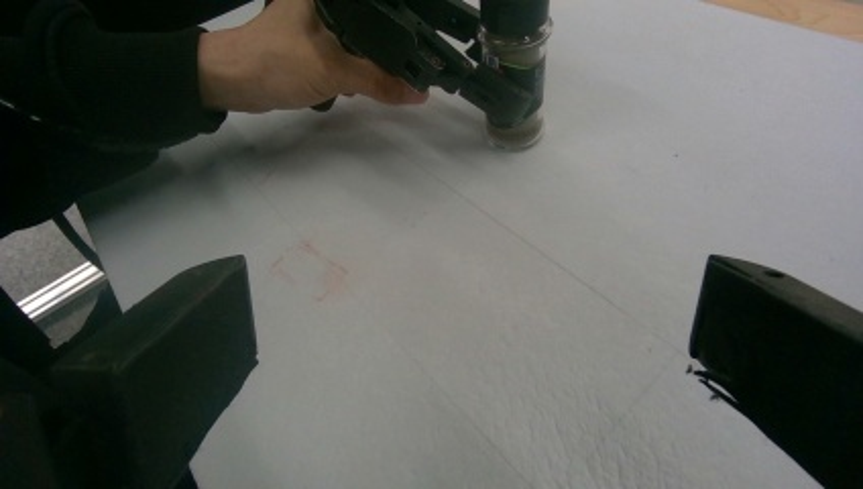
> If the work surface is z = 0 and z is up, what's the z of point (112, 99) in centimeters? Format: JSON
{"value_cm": 7.3}
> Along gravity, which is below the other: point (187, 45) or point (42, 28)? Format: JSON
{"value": "point (187, 45)"}
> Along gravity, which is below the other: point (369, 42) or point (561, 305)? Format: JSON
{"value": "point (561, 305)"}
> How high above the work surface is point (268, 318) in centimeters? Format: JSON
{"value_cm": 0.0}
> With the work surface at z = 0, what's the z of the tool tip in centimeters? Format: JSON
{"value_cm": 11.3}
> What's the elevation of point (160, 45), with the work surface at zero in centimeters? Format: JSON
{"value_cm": 9.0}
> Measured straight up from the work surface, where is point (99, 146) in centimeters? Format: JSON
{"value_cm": 4.7}
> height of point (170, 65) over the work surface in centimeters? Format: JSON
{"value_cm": 8.2}
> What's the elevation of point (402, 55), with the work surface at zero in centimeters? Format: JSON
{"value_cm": 8.3}
